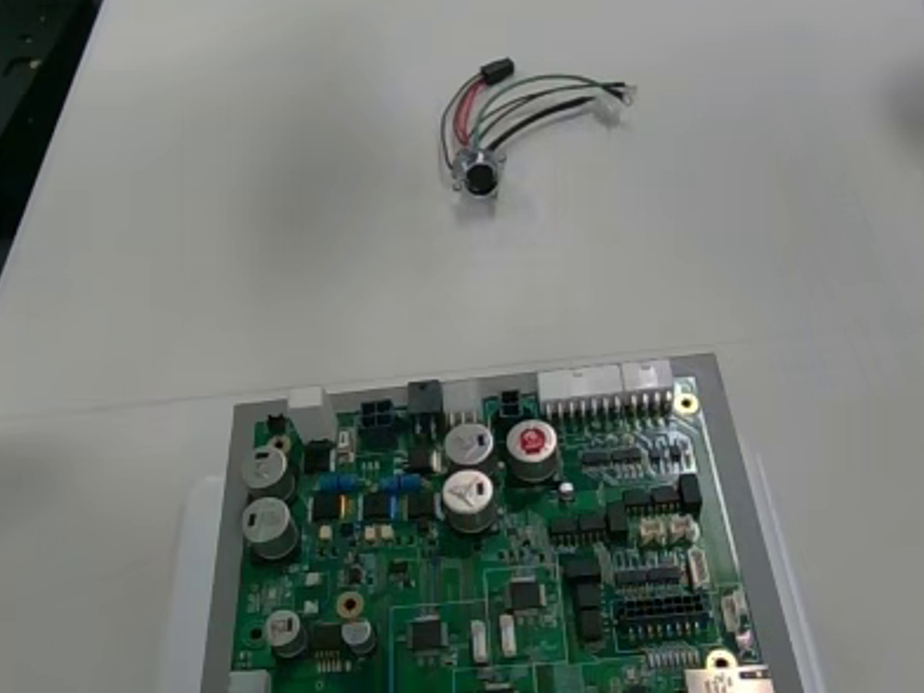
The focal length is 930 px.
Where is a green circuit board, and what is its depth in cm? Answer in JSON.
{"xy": [621, 597], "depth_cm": 30.1}
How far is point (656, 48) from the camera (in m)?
0.72
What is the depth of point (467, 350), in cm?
56.5
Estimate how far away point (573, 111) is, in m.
0.69
